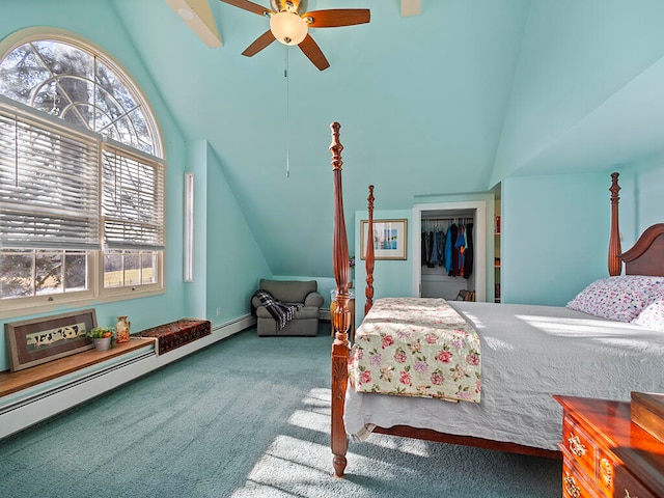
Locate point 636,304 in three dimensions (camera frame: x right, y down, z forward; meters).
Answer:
(2.02, 0.37, 2.04)

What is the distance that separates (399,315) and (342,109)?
232 centimetres

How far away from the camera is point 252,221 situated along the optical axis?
471 cm

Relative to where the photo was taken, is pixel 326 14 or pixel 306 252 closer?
pixel 326 14

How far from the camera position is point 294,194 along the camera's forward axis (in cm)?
423

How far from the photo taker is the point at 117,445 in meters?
1.88

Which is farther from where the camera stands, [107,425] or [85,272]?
[85,272]

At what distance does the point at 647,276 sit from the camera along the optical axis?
2.30 meters

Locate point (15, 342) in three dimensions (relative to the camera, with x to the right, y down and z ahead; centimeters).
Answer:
(-217, 64, 212)

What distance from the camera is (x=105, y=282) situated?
283cm

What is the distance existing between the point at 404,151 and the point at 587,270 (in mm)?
2272

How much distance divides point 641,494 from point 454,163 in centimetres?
349

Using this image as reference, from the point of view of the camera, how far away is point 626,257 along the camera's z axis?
102 inches

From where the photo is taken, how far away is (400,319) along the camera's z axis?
1.94 m

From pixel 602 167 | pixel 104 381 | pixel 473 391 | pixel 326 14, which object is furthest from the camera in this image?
pixel 602 167

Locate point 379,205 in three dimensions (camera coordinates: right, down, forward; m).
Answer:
(0.66, -0.60, 4.31)

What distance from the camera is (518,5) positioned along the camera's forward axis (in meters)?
2.46

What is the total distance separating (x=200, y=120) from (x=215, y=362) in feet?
8.98

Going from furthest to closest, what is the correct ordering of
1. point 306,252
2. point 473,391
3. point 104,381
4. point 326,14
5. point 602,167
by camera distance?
point 306,252 → point 602,167 → point 104,381 → point 326,14 → point 473,391

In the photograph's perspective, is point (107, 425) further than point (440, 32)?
No

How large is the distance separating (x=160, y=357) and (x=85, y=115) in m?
2.28

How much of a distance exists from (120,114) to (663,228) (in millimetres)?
4723

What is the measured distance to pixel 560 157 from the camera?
2.65 m
